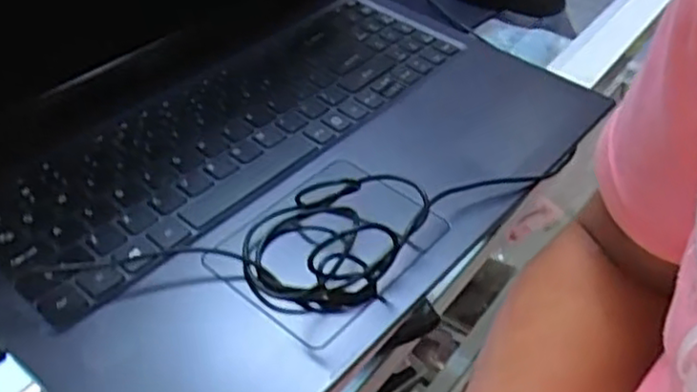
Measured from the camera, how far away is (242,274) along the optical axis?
0.337 m

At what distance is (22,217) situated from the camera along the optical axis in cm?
34.9

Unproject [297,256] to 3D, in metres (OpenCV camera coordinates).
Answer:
(-0.026, 0.031, 0.361)

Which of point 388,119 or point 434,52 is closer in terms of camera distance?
point 388,119

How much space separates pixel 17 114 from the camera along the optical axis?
0.368 metres

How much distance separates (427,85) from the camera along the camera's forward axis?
46.0cm

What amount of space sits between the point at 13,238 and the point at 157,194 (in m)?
0.070

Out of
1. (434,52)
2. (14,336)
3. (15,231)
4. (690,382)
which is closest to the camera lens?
(690,382)

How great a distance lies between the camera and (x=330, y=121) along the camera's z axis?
422mm

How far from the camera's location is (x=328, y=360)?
0.312 meters

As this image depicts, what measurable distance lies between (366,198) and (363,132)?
69 millimetres

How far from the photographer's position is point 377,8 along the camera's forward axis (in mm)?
516

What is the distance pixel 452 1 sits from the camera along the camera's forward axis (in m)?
0.560

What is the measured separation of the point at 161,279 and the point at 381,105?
0.180 metres

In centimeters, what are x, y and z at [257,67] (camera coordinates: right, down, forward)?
(-5.8, -8.1, 44.9)

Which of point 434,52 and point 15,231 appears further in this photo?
point 434,52

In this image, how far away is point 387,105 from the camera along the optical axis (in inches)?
17.34

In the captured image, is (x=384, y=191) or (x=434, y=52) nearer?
(x=384, y=191)

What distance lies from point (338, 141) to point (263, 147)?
0.144 feet

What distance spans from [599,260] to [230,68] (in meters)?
0.249

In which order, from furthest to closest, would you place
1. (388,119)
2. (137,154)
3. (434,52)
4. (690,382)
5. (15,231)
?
(434,52) > (388,119) > (137,154) > (15,231) > (690,382)

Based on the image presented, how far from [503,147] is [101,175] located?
225 millimetres

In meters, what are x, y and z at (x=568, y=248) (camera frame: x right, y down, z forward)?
(0.119, 0.028, 0.386)
